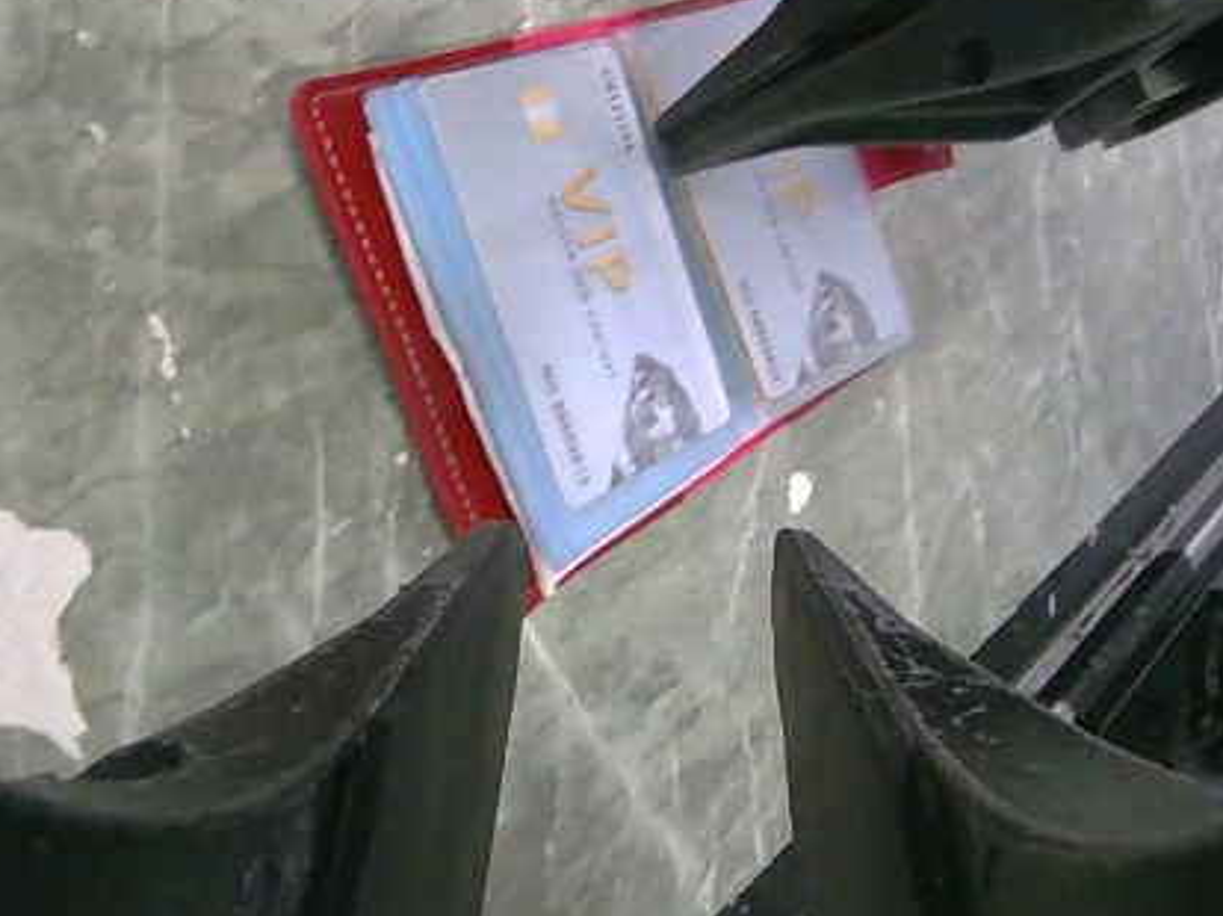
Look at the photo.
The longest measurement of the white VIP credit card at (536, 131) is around 8.7 centimetres.
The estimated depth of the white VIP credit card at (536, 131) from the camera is 23.1 centimetres.
